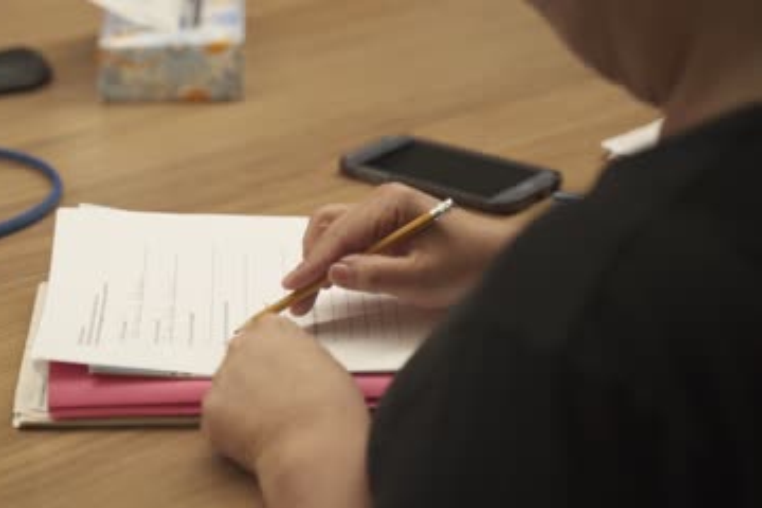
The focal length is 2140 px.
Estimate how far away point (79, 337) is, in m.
1.228
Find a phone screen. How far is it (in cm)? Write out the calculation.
Location: (451, 168)
Endpoints: (367, 161), (534, 174)
Size in the image = √((534 - 367)² + (174 - 161)²) = 168 px
True size ≈ 11.5 cm
Distance from the camera = focal length · true size / size in the image = 2140 · 11.5 / 168 = 146.5 cm
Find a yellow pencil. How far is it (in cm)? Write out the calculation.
Location: (371, 250)
Endpoints: (238, 331), (451, 204)
Size in the image = √((451 - 238)² + (331 - 204)²) = 248 px
True size ≈ 14.7 cm
Distance from the camera = focal length · true size / size in the image = 2140 · 14.7 / 248 = 126.8 cm
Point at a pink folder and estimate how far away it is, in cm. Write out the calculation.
Location: (147, 392)
Endpoints: (49, 396), (388, 384)
Size in the image = √((388 - 49)² + (396 - 384)²) = 339 px
True size ≈ 18.9 cm
Distance from the camera = focal length · true size / size in the image = 2140 · 18.9 / 339 = 119.3 cm
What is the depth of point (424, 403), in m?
0.973
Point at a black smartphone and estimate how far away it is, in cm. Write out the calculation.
Location: (451, 172)
Endpoints: (343, 155), (553, 191)
Size in the image = √((553 - 343)² + (191 - 155)²) = 213 px
True size ≈ 14.5 cm
Distance from the camera = focal length · true size / size in the image = 2140 · 14.5 / 213 = 145.7 cm
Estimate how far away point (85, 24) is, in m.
1.784
